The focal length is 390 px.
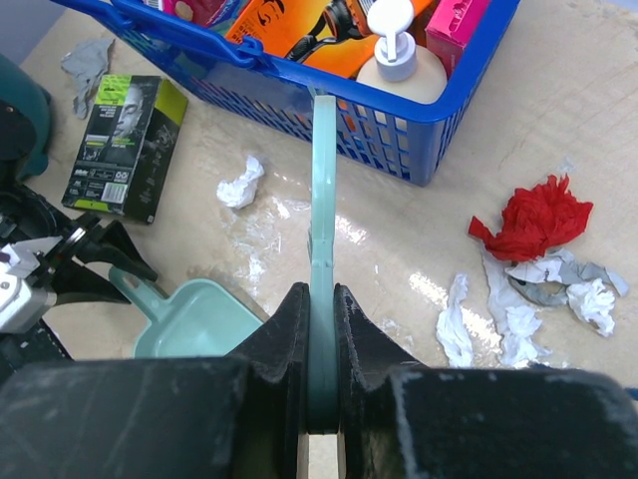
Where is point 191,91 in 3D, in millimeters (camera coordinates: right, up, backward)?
(-171, 195, -493)

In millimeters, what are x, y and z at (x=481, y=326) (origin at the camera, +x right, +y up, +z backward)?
(149, -78, -375)

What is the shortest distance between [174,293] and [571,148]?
45.2cm

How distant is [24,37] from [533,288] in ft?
2.731

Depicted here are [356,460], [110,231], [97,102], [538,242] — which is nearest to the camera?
[356,460]

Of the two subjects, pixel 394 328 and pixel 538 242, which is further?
pixel 394 328

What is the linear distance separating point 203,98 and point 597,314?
49.3 cm

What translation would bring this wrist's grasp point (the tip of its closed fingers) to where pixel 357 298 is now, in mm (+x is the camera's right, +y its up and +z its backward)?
(33, -38, -264)

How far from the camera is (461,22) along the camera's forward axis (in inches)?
10.55

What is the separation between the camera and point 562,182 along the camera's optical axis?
0.363 meters

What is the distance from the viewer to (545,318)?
363 mm

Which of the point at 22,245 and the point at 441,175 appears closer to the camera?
the point at 22,245

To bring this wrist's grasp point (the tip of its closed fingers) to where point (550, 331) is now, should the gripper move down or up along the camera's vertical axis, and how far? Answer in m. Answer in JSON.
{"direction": "down", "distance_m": 0.062}

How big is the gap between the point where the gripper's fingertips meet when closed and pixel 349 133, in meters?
0.232

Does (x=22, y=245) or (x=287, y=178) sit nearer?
(x=22, y=245)

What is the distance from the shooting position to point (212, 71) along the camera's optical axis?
360 millimetres

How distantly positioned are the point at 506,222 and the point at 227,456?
38.5 cm

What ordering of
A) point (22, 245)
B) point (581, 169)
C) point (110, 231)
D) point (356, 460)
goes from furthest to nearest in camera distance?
point (110, 231), point (581, 169), point (22, 245), point (356, 460)

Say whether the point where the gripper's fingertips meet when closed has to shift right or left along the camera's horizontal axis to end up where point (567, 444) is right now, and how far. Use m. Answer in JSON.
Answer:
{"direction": "right", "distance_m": 0.020}

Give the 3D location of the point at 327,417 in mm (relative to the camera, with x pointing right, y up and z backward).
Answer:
(0, -46, -104)

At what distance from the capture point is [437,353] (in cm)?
38.1

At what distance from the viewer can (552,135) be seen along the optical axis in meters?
0.398

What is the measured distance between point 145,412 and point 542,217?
0.392m

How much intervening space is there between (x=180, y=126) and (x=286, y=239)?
8.93 inches

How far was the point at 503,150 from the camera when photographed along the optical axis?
0.408 metres

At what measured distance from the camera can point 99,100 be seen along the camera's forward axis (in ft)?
1.646

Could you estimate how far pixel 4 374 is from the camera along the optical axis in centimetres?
49.9
